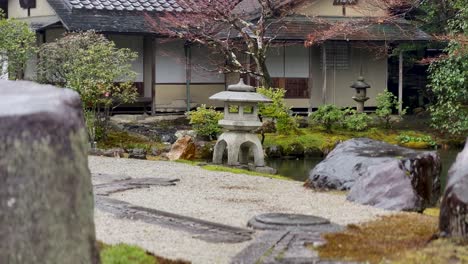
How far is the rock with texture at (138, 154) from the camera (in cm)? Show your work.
Endpoints: (128, 152), (146, 154)
Actual span ~ 38.8 cm
Apparent span = sqrt((146 - 128)**2 + (154 - 152)**2) = 18 px
Focal length ~ 830 px
Distance from the camera = focal length * actual span / apparent span = 830 * 38.8 / 18 = 1789.1 cm
